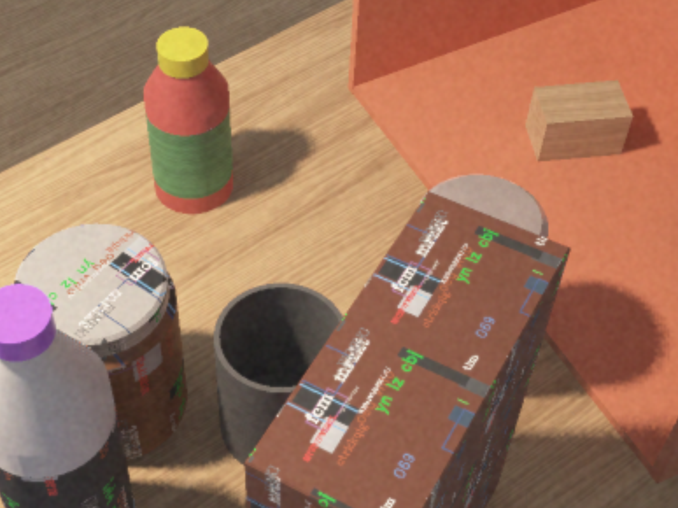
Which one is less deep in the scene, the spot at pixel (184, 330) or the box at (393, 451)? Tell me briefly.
The box at (393, 451), I think.

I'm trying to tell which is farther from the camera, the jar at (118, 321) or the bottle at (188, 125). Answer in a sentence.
The bottle is deeper.

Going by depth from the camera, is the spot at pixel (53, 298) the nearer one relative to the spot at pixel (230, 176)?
yes

